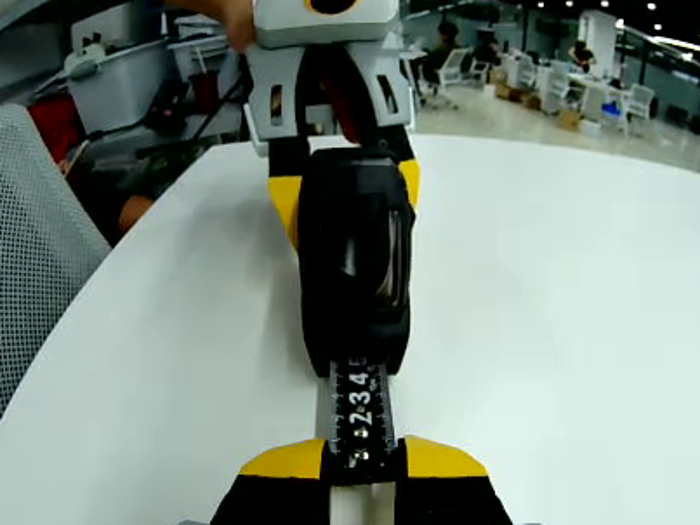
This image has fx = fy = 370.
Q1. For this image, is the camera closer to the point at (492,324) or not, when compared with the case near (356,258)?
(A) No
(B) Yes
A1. A

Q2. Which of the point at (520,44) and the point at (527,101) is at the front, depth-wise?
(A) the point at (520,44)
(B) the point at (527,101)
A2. B

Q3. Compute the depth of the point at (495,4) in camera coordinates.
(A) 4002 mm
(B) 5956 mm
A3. A

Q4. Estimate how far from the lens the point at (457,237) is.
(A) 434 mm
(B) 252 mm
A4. B

